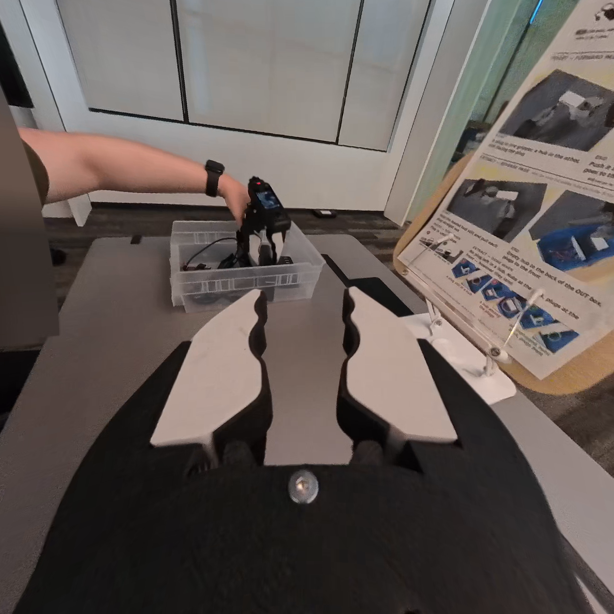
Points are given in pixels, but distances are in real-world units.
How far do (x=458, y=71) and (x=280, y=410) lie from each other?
3541 millimetres

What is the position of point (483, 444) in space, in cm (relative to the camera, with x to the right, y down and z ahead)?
(4.2, 3.2, 6.1)

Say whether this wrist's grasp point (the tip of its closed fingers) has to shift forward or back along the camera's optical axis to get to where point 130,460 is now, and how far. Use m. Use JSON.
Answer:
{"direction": "back", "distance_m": 0.087}

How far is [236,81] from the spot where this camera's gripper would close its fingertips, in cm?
296.1

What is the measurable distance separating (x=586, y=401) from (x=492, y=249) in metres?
1.81

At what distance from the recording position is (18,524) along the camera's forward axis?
0.801 ft

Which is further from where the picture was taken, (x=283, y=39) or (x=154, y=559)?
(x=283, y=39)

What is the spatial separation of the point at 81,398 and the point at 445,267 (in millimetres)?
564

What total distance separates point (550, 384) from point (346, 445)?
256 millimetres

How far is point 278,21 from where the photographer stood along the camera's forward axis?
213.4cm

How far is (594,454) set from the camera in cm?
120.3

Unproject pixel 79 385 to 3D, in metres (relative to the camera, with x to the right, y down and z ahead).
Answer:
(-0.314, 0.108, 0.356)

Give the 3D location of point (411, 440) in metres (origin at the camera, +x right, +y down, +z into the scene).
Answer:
(0.025, 0.032, 0.062)

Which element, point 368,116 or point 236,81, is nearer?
point 236,81

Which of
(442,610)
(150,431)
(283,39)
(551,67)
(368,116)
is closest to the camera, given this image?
(442,610)

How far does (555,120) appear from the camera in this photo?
328 mm

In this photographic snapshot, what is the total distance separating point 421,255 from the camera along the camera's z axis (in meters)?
0.46

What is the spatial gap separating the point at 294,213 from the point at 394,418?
10.772 ft

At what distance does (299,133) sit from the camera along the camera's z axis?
2.69 m

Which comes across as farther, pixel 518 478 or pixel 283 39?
pixel 283 39

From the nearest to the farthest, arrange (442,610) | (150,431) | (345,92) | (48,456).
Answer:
(442,610)
(150,431)
(48,456)
(345,92)

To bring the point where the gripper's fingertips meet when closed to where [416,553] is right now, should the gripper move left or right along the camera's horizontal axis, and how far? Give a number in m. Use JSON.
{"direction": "right", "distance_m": 0.019}

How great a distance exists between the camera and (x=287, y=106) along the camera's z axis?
251.4cm

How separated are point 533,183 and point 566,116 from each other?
0.261 ft

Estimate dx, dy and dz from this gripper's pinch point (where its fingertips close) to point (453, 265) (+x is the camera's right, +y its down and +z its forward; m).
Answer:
(0.235, -0.059, 0.266)

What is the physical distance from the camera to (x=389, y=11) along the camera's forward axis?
7.752ft

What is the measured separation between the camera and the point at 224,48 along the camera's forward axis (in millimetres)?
2110
